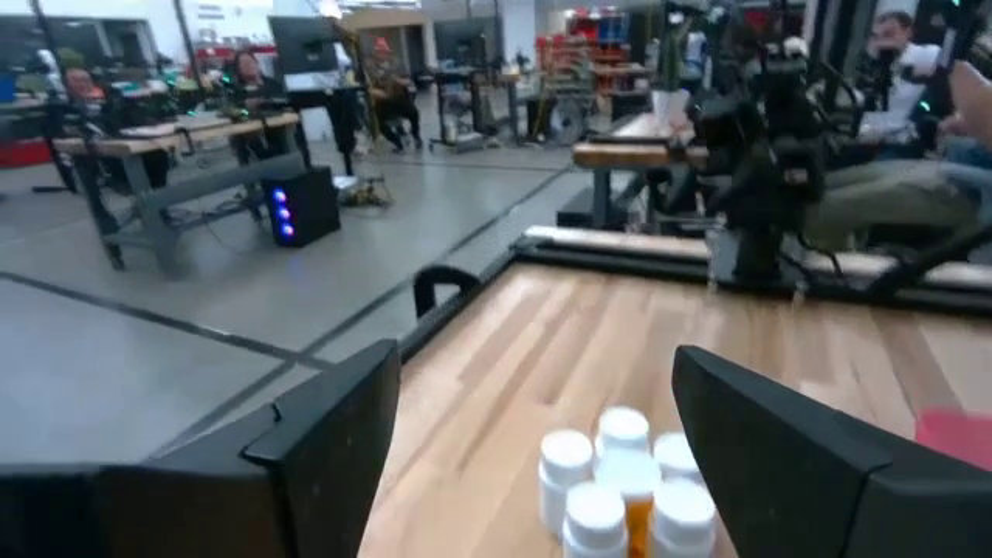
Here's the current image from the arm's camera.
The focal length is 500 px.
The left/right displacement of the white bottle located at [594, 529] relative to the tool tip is 5 centimeters to the right.
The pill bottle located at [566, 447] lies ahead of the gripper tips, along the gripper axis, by 20 centimeters.
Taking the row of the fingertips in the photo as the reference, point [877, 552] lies below it.
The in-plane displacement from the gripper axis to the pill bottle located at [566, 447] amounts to 4 centimeters to the right and 17 centimeters down.
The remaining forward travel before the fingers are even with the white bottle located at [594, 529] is 13 centimeters.
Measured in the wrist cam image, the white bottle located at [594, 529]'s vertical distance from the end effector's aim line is 18 centimeters down.
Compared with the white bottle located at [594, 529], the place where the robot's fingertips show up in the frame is higher.
